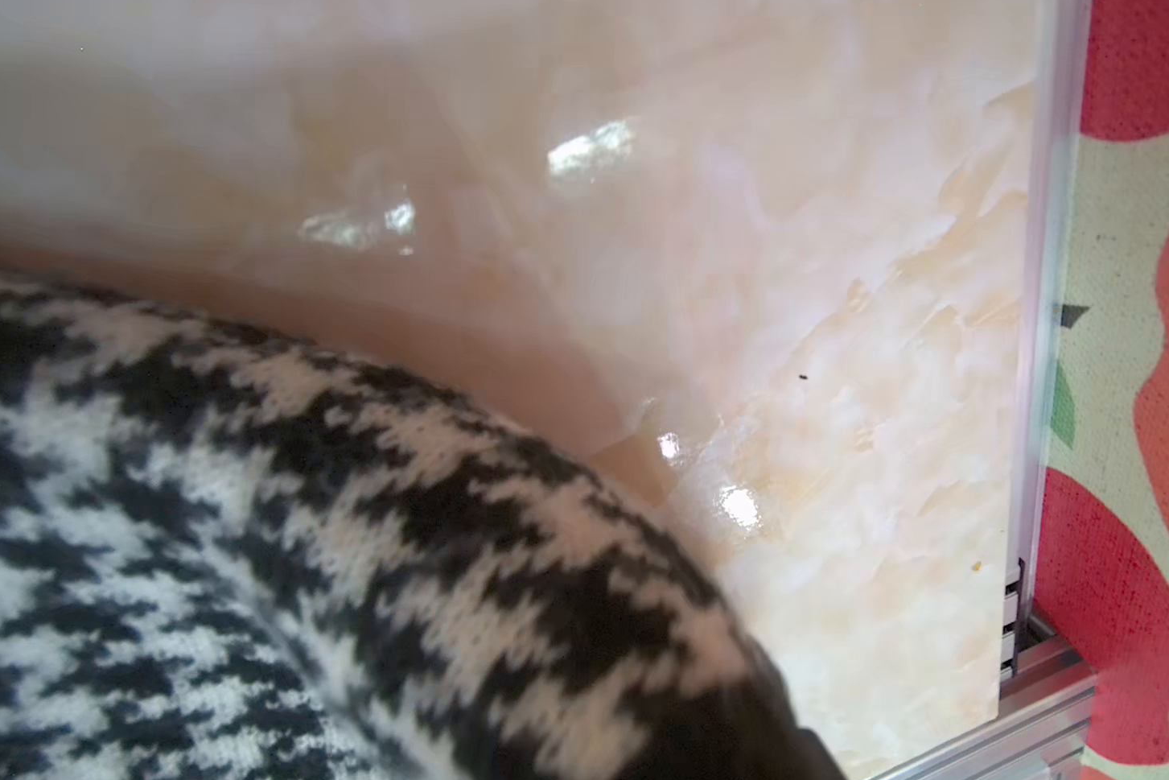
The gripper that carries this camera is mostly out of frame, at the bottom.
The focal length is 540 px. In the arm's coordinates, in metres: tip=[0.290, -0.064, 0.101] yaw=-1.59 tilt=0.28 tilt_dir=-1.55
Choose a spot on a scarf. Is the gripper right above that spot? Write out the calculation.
Scarf: at (146, 533)
Going straight down, the gripper lands at: (592, 504)
Error right in the image ≈ -0.090 m
Error up in the image ≈ 0.031 m, after correcting for the viewing angle (in raw pixels, the point is below the landing spot)
Image right, in the arm's axes = (cos(yaw), sin(yaw)) = (cos(-1.59), sin(-1.59)) = (-0.019, -1.000)
Image up, in the arm's axes = (-sin(yaw), cos(yaw)) = (1.000, -0.019)
Move = error right × image right + error up × image up = -0.090 × (-0.019, -1.000) + 0.031 × (1.000, -0.019) = (0.033, 0.089) m
Goal = tip + move = (0.290, -0.064) + (0.033, 0.089) = (0.323, 0.025) m
Length of the move = √(0.033² + 0.089²) = 0.095 m
Lined up (within 0.02 m)? 0.095 ≥ 0.02, so no
